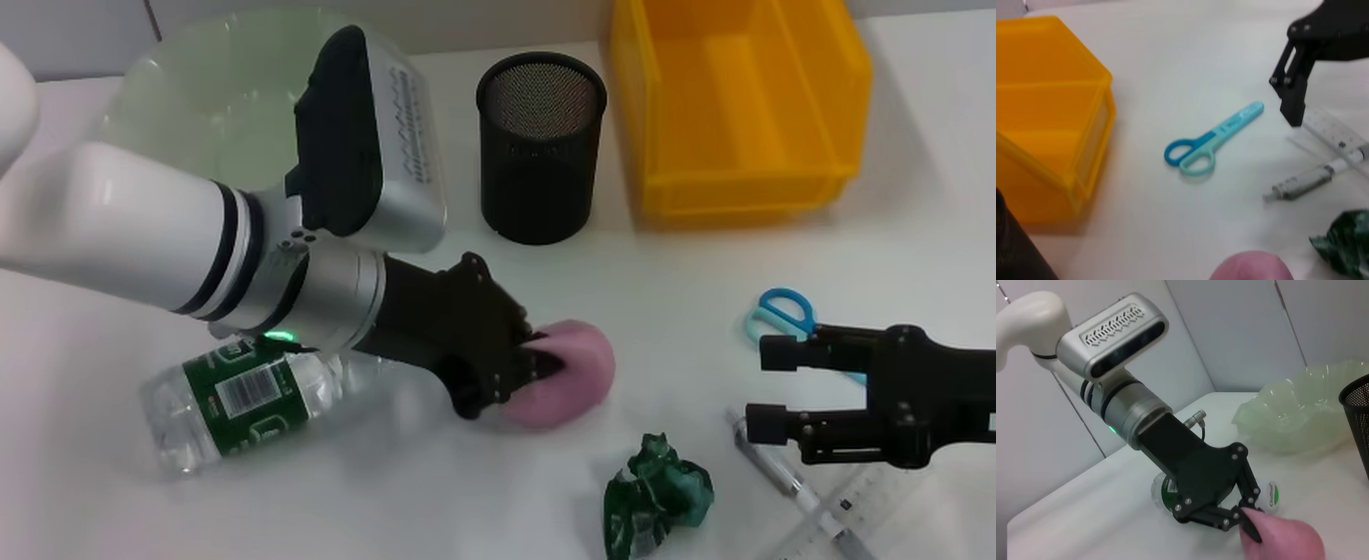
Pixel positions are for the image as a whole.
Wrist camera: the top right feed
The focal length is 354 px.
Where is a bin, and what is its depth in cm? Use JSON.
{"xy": [1049, 116], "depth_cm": 36.3}
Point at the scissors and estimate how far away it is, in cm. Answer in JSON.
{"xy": [1214, 140], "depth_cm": 33.7}
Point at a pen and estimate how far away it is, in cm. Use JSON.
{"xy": [1310, 181], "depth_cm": 29.1}
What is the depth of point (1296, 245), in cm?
26.2
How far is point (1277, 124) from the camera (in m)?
0.36
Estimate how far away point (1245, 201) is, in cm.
29.4
